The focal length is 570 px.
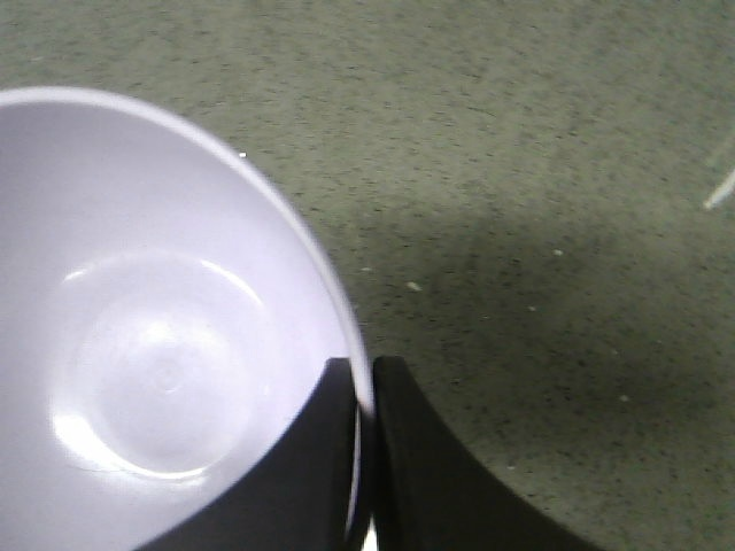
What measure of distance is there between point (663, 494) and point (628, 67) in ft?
0.817

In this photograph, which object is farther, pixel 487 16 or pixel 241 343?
pixel 487 16

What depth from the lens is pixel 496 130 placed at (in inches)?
14.37

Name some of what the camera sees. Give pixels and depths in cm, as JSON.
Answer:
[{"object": "bowl", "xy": [161, 346], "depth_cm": 16.3}]

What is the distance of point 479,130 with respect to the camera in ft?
1.204

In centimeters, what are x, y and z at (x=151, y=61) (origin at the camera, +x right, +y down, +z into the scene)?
(-15.5, -14.4, 41.8)

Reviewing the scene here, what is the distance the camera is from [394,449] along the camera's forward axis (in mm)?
83

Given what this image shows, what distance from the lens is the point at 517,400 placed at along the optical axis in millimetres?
316

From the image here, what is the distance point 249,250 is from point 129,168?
3.5 centimetres

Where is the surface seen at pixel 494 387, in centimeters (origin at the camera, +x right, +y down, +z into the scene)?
(7.2, 7.2, 31.9)

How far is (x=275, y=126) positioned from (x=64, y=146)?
10.45 inches

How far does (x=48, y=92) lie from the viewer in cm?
11.6

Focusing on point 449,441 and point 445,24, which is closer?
point 449,441

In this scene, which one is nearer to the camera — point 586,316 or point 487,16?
point 586,316

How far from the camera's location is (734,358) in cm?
30.3

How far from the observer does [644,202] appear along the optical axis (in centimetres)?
33.0

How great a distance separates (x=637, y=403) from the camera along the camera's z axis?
1.003ft
